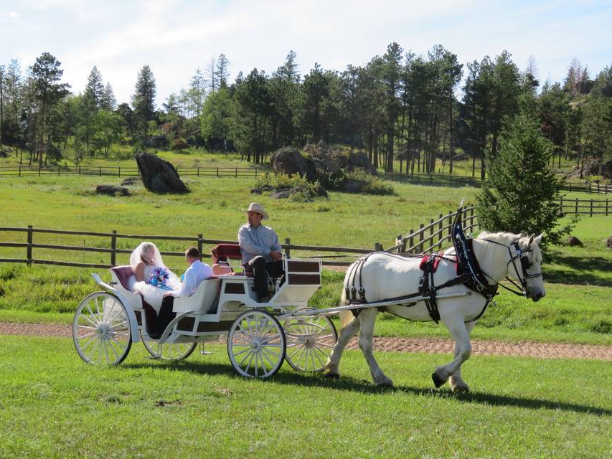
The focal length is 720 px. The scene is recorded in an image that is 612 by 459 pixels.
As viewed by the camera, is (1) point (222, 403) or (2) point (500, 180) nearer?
(1) point (222, 403)

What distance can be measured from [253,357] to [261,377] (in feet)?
1.43

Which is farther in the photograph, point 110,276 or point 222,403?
point 110,276

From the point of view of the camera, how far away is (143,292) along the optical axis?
10859mm

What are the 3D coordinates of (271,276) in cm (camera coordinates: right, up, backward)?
(-50, -68, -1038)

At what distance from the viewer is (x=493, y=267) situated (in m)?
9.24

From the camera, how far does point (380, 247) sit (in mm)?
19149

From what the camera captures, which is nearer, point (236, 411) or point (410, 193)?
point (236, 411)

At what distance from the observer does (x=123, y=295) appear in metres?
10.9

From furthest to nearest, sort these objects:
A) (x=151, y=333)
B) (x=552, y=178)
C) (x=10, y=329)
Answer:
1. (x=552, y=178)
2. (x=10, y=329)
3. (x=151, y=333)

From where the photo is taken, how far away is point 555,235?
29.6 meters

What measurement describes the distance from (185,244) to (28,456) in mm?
24168

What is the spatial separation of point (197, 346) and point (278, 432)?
6.55 meters

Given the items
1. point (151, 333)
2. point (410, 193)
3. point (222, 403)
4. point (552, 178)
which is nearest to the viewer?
point (222, 403)

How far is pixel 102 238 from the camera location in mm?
29983

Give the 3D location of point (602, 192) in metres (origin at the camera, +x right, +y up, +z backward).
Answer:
(28.41, 3.54, -68.78)

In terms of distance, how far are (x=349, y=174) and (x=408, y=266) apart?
181 feet

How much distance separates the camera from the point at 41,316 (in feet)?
56.4

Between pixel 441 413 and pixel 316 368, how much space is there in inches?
145

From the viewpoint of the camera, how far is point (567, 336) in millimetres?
16178

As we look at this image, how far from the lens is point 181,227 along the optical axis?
3567cm

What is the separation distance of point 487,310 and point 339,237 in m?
15.8

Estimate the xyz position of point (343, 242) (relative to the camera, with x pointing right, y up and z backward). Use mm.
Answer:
(1639, -551, -31638)
